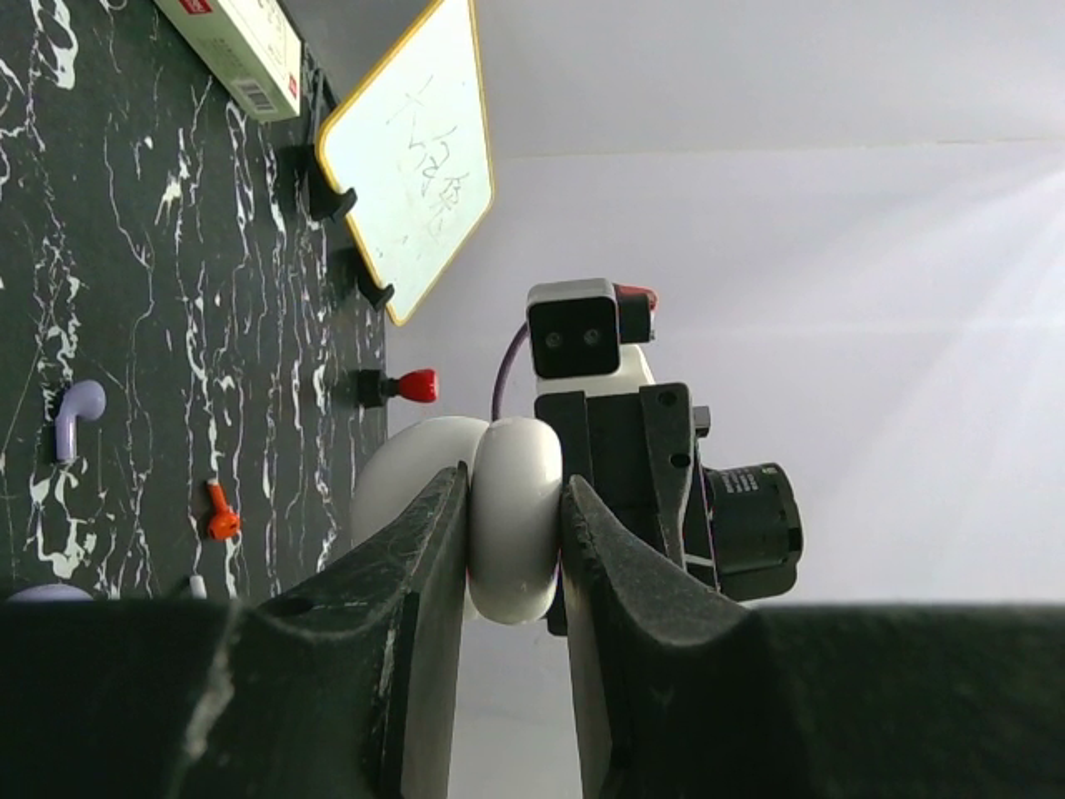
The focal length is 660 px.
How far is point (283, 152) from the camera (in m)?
0.485
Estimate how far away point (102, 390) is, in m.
0.251
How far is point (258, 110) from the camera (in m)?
0.407
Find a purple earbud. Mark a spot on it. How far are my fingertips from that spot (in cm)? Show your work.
Where the fingertips would meet: at (512, 487), depth ≈ 14.9 cm
Purple earbud: at (84, 400), depth ≈ 24.5 cm
Forward = object depth − fingertip depth = 24.5 − 14.9 = 9.6 cm
Right of the fingertips ≈ -16.4 cm
Down from the fingertips ≈ -2.0 cm
Straight-line distance = √(forward² + right² + down²) = √(9.6² + (-16.4)² + (-2.0)²) = 19.1 cm
